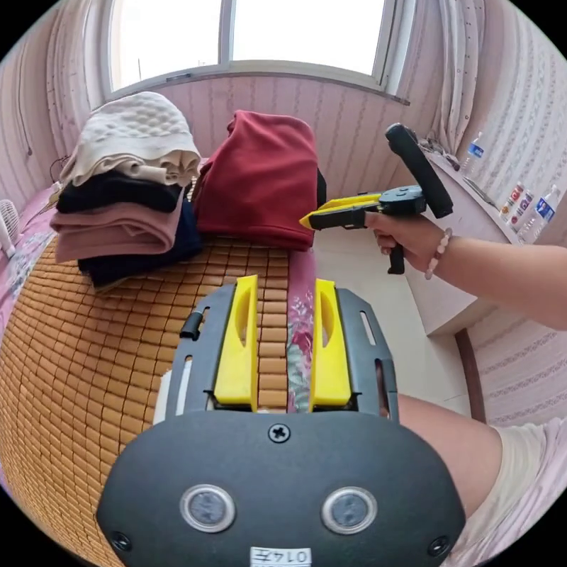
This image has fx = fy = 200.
- How much more remote from the camera is the spot at pixel [120, 198] than the spot at pixel [331, 437]?
a) 25.4 cm
b) 40.3 cm
c) 16.0 cm
d) 64.0 cm
- c)
- Compare the depth of the spot at pixel [271, 113] and the spot at pixel [417, 219]; which is closer to the camera?
a) the spot at pixel [271, 113]
b) the spot at pixel [417, 219]
- b)
- The spot at pixel [315, 454] is how far from the spot at pixel [271, 113]?
a) 276.7 cm
b) 30.0 cm
c) 62.9 cm
d) 132.0 cm
- d)
- How distant is the spot at pixel [417, 219] from the spot at pixel [120, 198]?
a) 40.0 cm
b) 65.0 cm
- a)
- camera to the spot at pixel [282, 429] distance pls
a) 2.8 cm
b) 4.9 cm
- b)
- Range to the spot at pixel [283, 420]?
a) 2.6 cm
b) 5.0 cm
- b)
- Give the depth of the spot at pixel [315, 454] relative to the camera.
a) 4.1 cm
b) 8.8 cm
c) 19.0 cm
- a)
